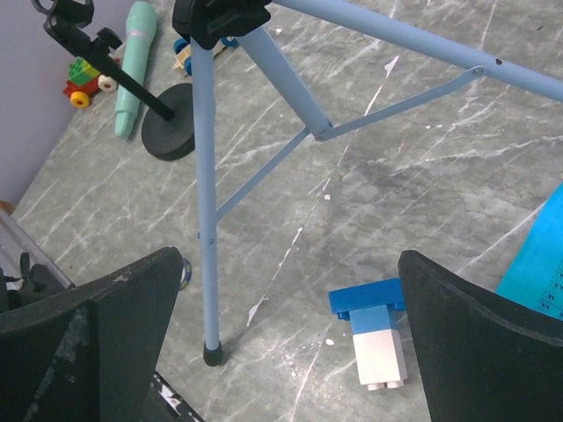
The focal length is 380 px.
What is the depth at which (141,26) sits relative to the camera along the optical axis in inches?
23.83

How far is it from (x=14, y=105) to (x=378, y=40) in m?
0.58

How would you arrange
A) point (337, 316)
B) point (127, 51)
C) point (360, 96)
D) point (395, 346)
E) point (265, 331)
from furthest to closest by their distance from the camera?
1. point (127, 51)
2. point (360, 96)
3. point (265, 331)
4. point (337, 316)
5. point (395, 346)

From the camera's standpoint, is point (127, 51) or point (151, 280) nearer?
point (151, 280)

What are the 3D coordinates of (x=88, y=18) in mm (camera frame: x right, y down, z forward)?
(-209, -209, 422)

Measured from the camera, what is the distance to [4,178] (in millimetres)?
673

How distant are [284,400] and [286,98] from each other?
0.875 feet

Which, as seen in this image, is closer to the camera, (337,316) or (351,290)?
(351,290)

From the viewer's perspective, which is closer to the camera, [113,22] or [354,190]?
[354,190]

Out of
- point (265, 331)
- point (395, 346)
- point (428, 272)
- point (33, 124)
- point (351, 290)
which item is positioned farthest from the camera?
point (33, 124)

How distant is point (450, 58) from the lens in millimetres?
243

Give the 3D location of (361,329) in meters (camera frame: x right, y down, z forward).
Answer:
(0.065, 0.096, 0.306)

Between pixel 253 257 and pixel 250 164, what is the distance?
0.373 ft

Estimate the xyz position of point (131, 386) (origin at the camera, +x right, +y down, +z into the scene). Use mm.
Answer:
(-43, 50, 111)

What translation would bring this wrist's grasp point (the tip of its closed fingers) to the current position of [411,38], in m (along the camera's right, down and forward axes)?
(0.079, -0.126, 0.084)

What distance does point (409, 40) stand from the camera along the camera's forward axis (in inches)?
9.24

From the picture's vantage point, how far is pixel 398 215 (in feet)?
1.16

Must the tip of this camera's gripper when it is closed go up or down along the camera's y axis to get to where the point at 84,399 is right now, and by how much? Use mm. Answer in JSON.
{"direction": "down", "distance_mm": 25}

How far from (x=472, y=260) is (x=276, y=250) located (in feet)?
0.62

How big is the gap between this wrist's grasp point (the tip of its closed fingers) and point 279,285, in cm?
24.6

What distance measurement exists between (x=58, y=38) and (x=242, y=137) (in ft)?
0.69

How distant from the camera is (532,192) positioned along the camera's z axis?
307 millimetres

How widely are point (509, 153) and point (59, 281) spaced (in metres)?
0.57

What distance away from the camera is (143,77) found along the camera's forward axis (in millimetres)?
605

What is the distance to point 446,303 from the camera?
0.10m

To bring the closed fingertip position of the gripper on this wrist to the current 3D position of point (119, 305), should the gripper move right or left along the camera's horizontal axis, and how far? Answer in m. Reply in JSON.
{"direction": "left", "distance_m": 0.045}

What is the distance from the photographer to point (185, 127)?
0.51m
